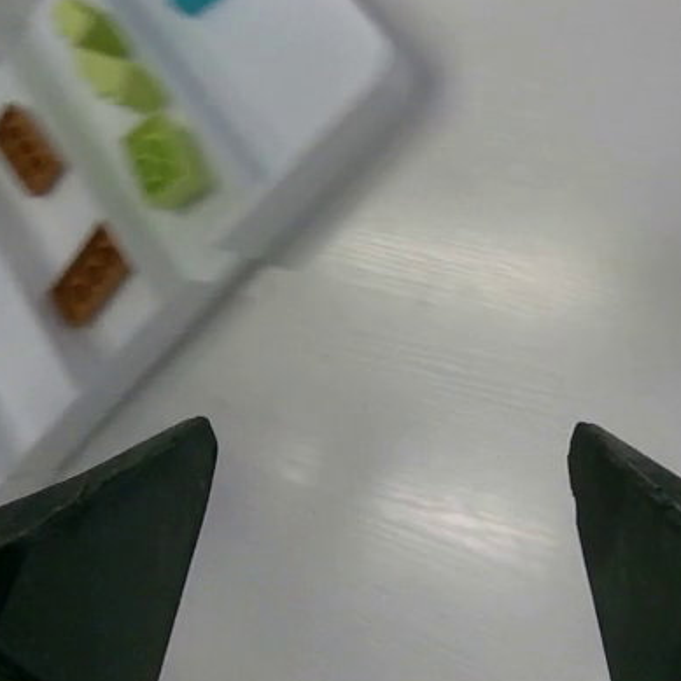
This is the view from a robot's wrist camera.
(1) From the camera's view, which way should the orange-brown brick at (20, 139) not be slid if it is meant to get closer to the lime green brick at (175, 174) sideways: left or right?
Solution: left
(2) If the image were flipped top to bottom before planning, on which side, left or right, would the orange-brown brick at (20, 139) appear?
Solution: left
